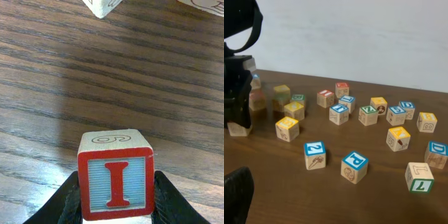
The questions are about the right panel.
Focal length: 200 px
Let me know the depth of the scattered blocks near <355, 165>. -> 28.7 centimeters.
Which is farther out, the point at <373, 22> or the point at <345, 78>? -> The point at <345, 78>.
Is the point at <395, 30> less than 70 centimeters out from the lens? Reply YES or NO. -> YES.
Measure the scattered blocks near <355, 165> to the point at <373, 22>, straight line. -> 40.3 centimeters.
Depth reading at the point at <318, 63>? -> 62.1 centimeters.
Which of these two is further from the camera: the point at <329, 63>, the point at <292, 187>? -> The point at <329, 63>.
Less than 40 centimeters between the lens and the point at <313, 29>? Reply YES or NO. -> NO.
